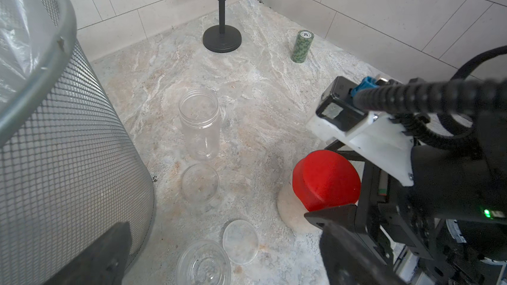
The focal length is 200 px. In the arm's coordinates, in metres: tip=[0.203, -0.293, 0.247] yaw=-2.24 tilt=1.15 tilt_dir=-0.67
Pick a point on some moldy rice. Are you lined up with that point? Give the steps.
Moldy rice: pixel (287, 207)
Where the gripper would land if lowered vertically: (223, 267)
Offset right in the picture: about 0.092 m
Offset up in the picture: about 0.064 m
Picture right, in the arm's axes = (cos(yaw), sin(yaw)) = (cos(-2.24), sin(-2.24)) = (-0.620, -0.784)
Picture up, in the arm's axes = (-sin(yaw), cos(yaw)) = (0.784, -0.620)
Move = offset right * picture right + offset up * picture up = 0.092 * (-0.620, -0.784) + 0.064 * (0.784, -0.620) = (-0.007, -0.112) m
Goal = tip + move = (0.203, -0.293) + (-0.007, -0.112) = (0.196, -0.405) m
Length of the move = sqrt((-0.007)^2 + (-0.112)^2) = 0.112 m
Lined up (within 0.02 m)? 0.112 >= 0.02, so no
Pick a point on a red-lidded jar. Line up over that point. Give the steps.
Red-lidded jar: pixel (326, 184)
Where the gripper would land if lowered vertically: (223, 267)
Offset right in the picture: about 0.120 m
Offset up in the picture: about 0.067 m
Picture right, in the arm's axes = (cos(yaw), sin(yaw)) = (cos(-2.24), sin(-2.24)) = (-0.620, -0.784)
Picture up, in the arm's axes = (-sin(yaw), cos(yaw)) = (0.784, -0.620)
Move = offset right * picture right + offset up * picture up = 0.120 * (-0.620, -0.784) + 0.067 * (0.784, -0.620) = (-0.022, -0.136) m
Goal = tip + move = (0.203, -0.293) + (-0.022, -0.136) = (0.181, -0.429) m
Length of the move = sqrt((-0.022)^2 + (-0.136)^2) = 0.138 m
Lined up before moving (within 0.02 m)? 0.138 >= 0.02, so no
